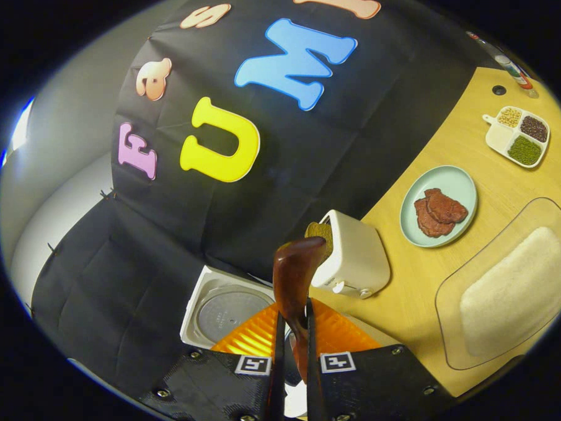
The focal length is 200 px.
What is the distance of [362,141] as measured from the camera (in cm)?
54.8

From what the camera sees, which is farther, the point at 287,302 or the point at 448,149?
the point at 448,149

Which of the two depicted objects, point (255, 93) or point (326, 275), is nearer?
point (326, 275)

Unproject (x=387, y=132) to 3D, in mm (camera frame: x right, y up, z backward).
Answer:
(325, 277, -506)

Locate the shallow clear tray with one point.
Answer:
[508, 287]

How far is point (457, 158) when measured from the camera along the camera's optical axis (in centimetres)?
33.4

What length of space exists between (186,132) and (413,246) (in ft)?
2.786

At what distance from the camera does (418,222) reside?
0.394 metres

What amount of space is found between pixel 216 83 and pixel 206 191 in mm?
485

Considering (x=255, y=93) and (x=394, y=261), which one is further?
(x=255, y=93)

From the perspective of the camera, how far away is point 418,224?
1.281 ft

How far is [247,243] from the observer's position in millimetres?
897

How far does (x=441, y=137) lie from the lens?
415 mm

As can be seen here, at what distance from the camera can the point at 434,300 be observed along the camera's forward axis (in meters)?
0.257

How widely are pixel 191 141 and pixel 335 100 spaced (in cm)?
52.5

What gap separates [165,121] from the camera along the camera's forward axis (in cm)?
63.9

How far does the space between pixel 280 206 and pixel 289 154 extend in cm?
23.1

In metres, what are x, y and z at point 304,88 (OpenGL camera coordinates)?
(0.064, 0.415, -0.493)
